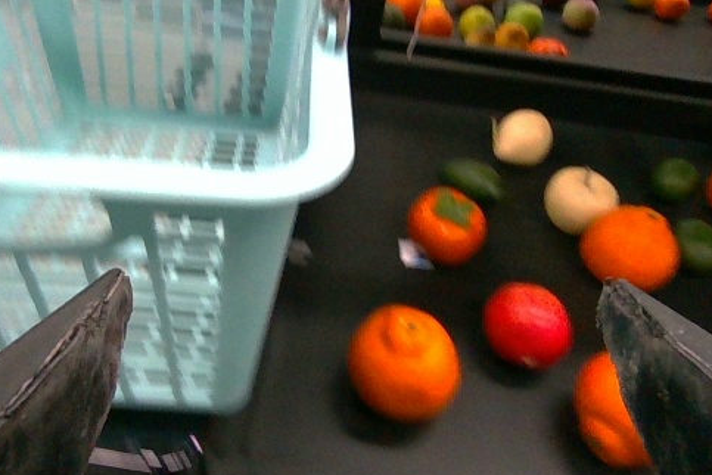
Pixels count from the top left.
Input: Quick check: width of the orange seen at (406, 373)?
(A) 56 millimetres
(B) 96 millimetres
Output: (B) 96 millimetres
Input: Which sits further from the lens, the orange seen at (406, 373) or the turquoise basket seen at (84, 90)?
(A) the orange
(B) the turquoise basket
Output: (B) the turquoise basket
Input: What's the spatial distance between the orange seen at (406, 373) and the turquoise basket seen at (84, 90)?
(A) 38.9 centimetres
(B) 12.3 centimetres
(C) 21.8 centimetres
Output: (A) 38.9 centimetres
